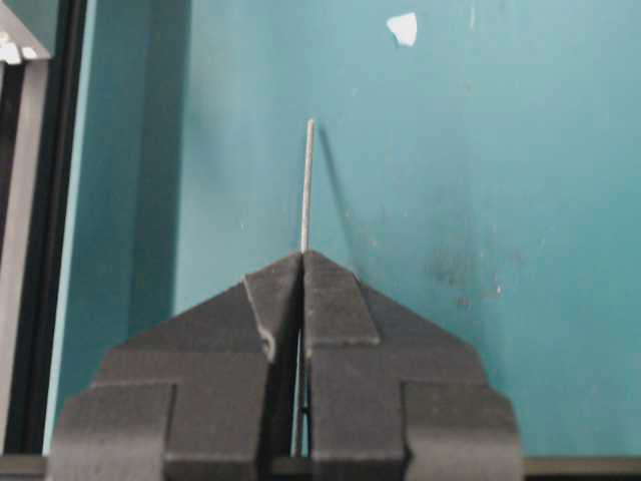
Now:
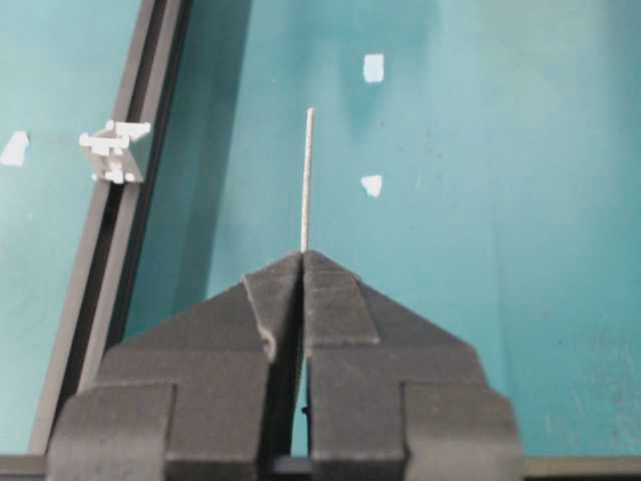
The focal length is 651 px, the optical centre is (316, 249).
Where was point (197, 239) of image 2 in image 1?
[158, 138]
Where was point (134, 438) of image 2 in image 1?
on the gripper
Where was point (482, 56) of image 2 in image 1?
out of view
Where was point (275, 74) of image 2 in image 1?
out of view
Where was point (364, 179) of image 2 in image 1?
[391, 23]
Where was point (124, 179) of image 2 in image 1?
[22, 57]
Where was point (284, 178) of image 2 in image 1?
[275, 34]
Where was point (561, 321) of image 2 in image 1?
out of view
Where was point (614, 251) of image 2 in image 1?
out of view
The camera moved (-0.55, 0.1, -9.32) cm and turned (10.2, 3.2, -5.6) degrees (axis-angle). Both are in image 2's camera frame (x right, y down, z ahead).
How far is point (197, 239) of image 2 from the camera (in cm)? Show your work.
Same point in image 1: (158, 138)
Lens distortion: small
With the camera's turn undone = (158, 138) rotated by (-10.2, -3.2, 5.6) degrees = (128, 237)
Disparity in x = 128 − 197 = -69 px
Pixels from centre = 128 − 316 = -188 px
Depth = (focal length × move right − pixels from centre × move ahead) ÷ disparity = (651 × (-0.55) − (-188) × (-9.32)) ÷ (-69) = (-358.05 − 1752.16) ÷ (-69) = -2110.21 ÷ (-69) = 30.6 cm
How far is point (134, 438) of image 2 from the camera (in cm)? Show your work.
Same point in image 1: it moves with the camera, so can't triangulate
Depth by eye ≈ 6.8 cm
